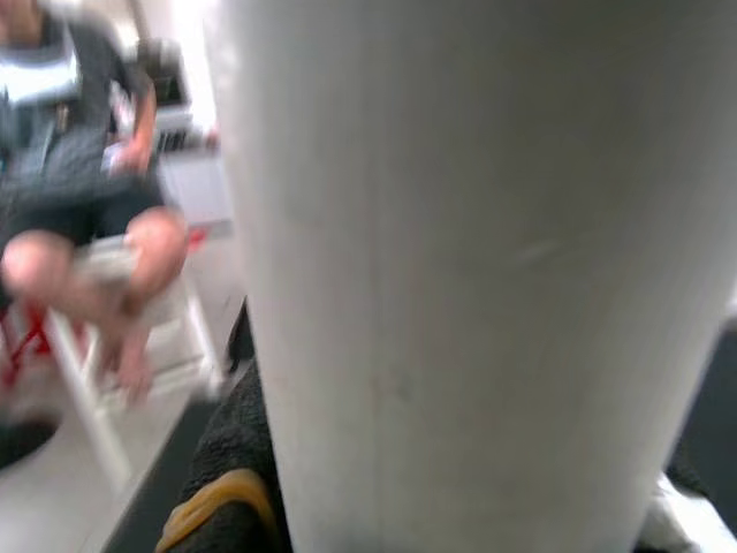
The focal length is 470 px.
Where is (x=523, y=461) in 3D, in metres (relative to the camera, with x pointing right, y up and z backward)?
(0.018, -0.022, -0.054)

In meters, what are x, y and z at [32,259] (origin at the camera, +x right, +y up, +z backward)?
(-0.711, 0.028, -0.974)

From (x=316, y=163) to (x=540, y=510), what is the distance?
0.05 meters

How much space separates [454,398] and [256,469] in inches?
1.26

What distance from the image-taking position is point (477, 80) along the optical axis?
4.1cm

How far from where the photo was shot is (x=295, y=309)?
0.05 meters

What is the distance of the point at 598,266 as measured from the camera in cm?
4.6

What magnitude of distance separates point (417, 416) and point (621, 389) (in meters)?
0.02

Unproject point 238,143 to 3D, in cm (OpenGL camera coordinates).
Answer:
(-1.5, 1.5, -5.3)

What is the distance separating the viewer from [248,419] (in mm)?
68

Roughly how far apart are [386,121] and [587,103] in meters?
0.02

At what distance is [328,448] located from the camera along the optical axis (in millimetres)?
59

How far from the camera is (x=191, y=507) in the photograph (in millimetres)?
60

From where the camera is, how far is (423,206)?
0.146ft

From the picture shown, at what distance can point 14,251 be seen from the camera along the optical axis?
3.179 feet

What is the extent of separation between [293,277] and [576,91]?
34mm

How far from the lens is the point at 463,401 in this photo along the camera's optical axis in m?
0.05

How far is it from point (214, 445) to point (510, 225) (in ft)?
0.17
